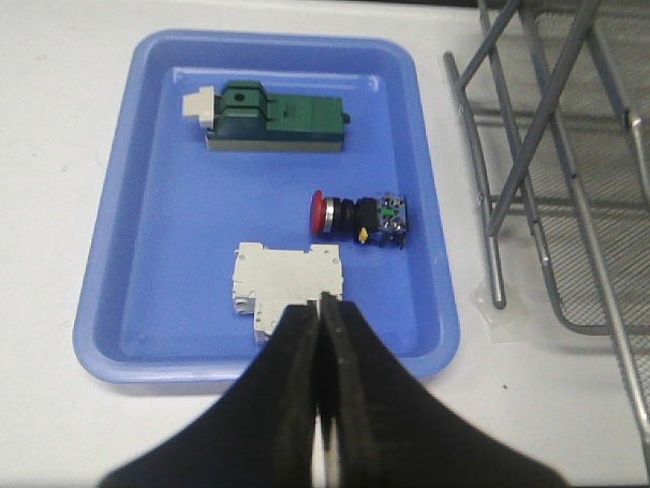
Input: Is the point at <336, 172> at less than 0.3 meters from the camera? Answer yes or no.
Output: no
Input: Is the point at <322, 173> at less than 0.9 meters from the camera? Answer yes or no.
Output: yes
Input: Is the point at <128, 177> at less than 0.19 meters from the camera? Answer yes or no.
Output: no
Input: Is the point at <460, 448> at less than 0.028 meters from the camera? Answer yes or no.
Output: no
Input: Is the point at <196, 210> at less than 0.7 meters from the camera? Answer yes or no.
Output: yes
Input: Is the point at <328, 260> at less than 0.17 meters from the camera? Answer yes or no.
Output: no
